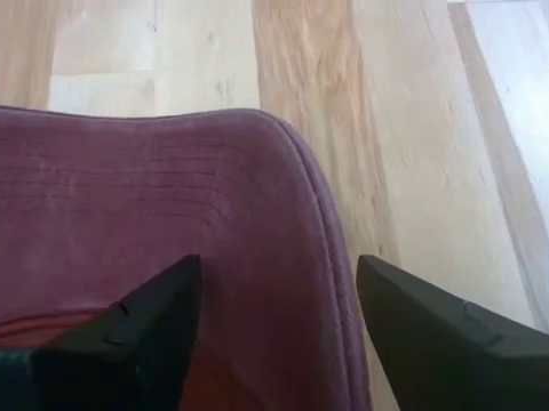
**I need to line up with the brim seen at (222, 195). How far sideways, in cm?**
1.9 centimeters left

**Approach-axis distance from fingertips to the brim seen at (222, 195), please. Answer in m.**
approximately 0.021 meters

